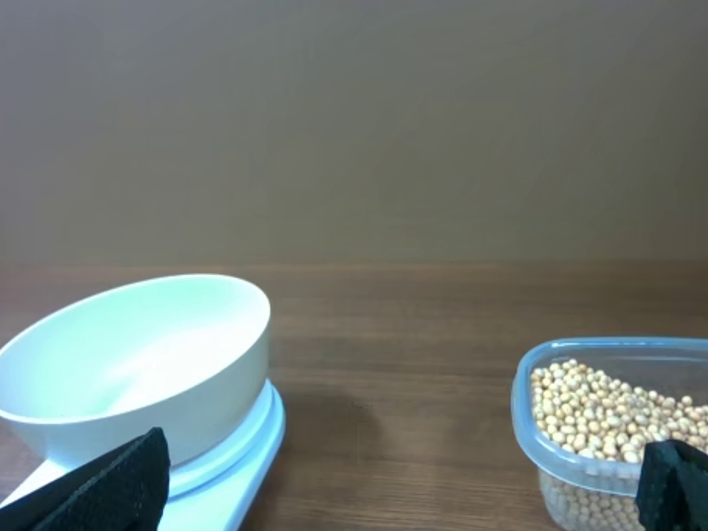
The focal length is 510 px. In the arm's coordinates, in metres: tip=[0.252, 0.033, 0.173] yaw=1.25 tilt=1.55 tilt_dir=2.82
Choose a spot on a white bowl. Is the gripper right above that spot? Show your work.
White bowl: pixel (146, 359)
Spot straight below the gripper: below the image
Error right in the image ≈ -0.220 m
Error up in the image ≈ 0.252 m
Image right, in the arm's axes = (cos(yaw), sin(yaw)) = (cos(1.25), sin(1.25)) = (0.315, 0.949)
Image up, in the arm's axes = (-sin(yaw), cos(yaw)) = (-0.949, 0.315)
Move = error right · image right + error up · image up = -0.220 · (0.315, 0.949) + 0.252 · (-0.949, 0.315) = (-0.308, -0.129) m
Goal = tip + move = (0.252, 0.033) + (-0.308, -0.129) = (-0.056, -0.096) m
Distance to move = √((-0.308)² + (-0.129)²) = 0.334 m
Lined up (within 0.02 m)? 0.334 ≥ 0.02, so no
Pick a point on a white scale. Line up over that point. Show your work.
White scale: pixel (216, 480)
Spot straight below the gripper: below the image
Error right in the image ≈ -0.134 m
Error up in the image ≈ 0.152 m
Image right, in the arm's axes = (cos(yaw), sin(yaw)) = (cos(1.25), sin(1.25)) = (0.315, 0.949)
Image up, in the arm's axes = (-sin(yaw), cos(yaw)) = (-0.949, 0.315)
Move = error right · image right + error up · image up = -0.134 · (0.315, 0.949) + 0.152 · (-0.949, 0.315) = (-0.186, -0.079) m
Goal = tip + move = (0.252, 0.033) + (-0.186, -0.079) = (0.066, -0.046) m
Distance to move = √((-0.186)² + (-0.079)²) = 0.202 m
Lined up already (within 0.02 m)? 0.202 ≥ 0.02, so no
